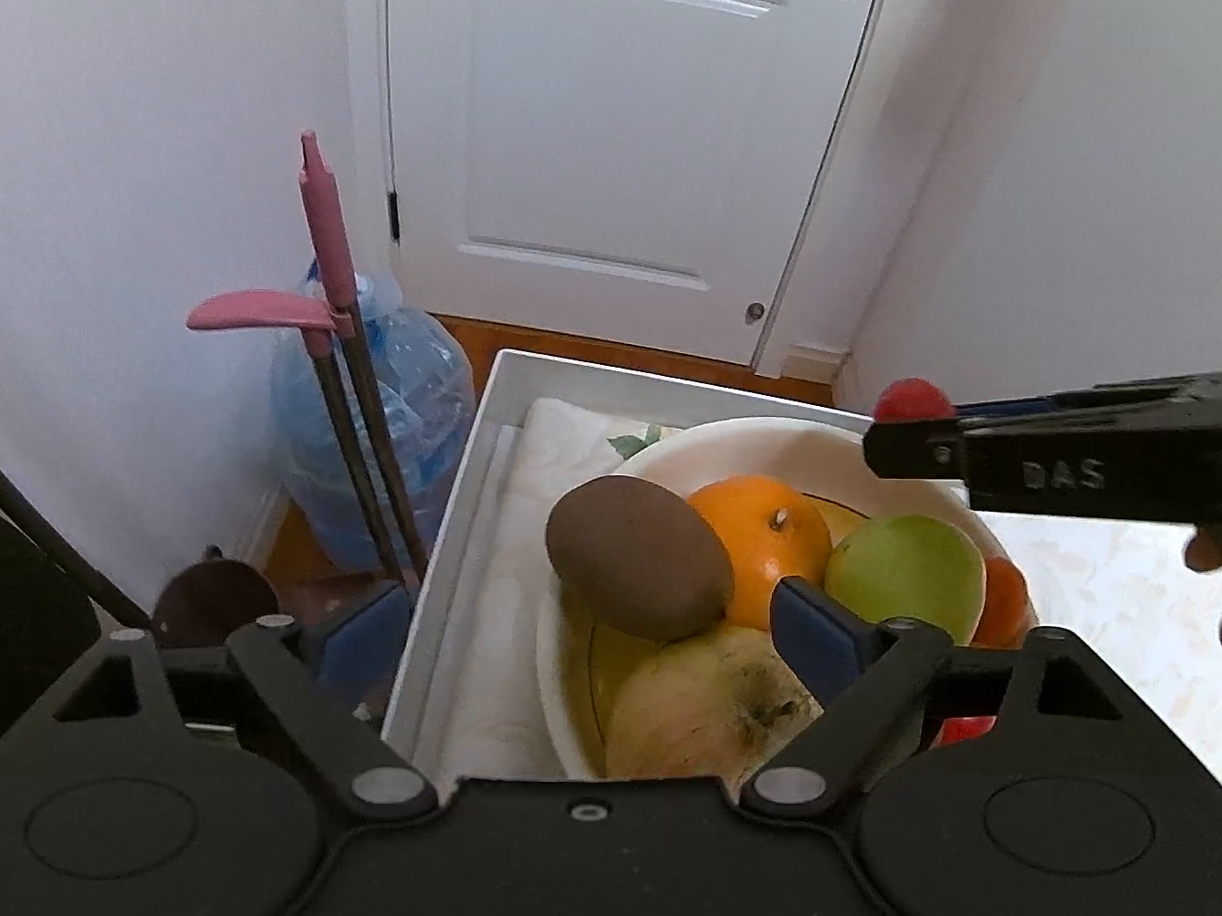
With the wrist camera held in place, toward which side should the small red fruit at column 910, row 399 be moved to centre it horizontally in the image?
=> left
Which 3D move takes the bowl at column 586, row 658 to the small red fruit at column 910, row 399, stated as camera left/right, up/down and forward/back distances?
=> right: 4.2 inches, then up: 3.3 inches, then back: 0.0 inches
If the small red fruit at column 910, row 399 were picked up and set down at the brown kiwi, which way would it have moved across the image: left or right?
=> left
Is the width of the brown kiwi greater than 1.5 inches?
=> yes
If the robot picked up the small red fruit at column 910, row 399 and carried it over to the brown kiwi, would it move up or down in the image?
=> down
